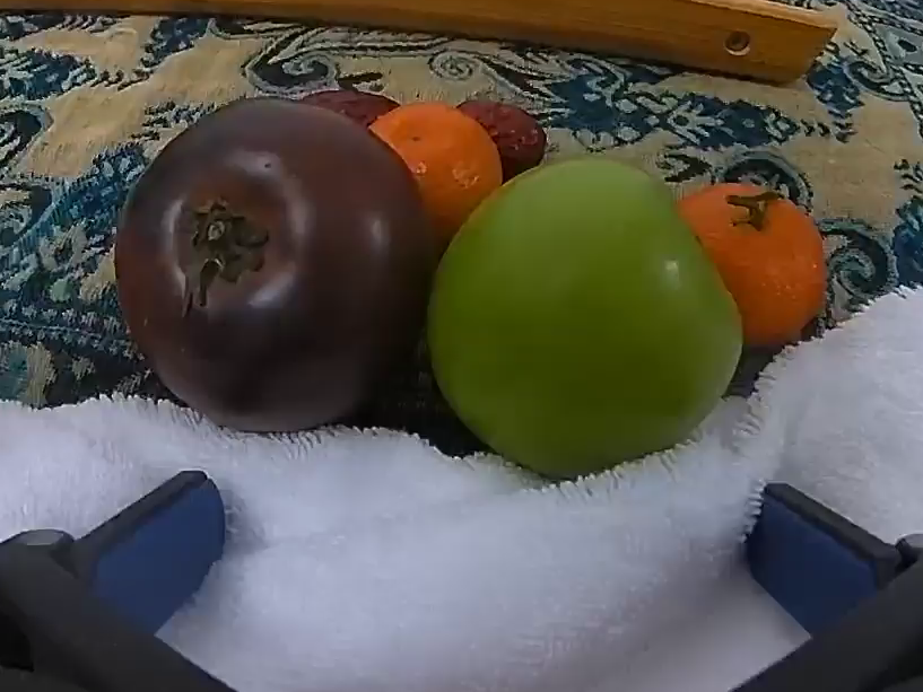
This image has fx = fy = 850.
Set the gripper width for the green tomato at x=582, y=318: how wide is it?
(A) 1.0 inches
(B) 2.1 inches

B

